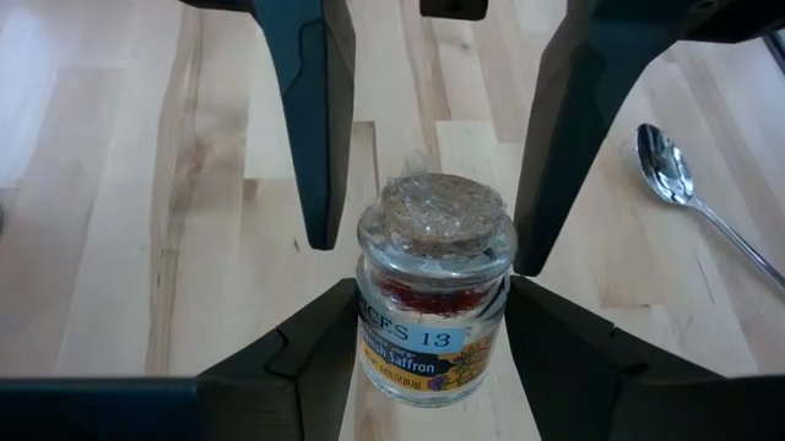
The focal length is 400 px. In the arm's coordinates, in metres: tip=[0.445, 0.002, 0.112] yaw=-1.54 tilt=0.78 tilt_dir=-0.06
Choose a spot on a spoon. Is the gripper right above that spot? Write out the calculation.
Spoon: pixel (664, 163)
Going straight down, the gripper lands at: (432, 293)
Error right in the picture ≈ 0.186 m
Error up in the picture ≈ 0.124 m
Picture right, in the arm's axes = (cos(yaw), sin(yaw)) = (cos(-1.54), sin(-1.54)) = (0.031, -1.000)
Picture up, in the arm's axes = (-sin(yaw), cos(yaw)) = (1.000, 0.031)
Move = error right × picture right + error up × picture up = 0.186 × (0.031, -1.000) + 0.124 × (1.000, 0.031) = (0.130, -0.182) m
Goal = tip + move = (0.445, 0.002) + (0.130, -0.182) = (0.575, -0.180) m
Distance to move = √(0.130² + (-0.182)²) = 0.224 m
Lined up (within 0.02 m)? 0.224 ≥ 0.02, so no
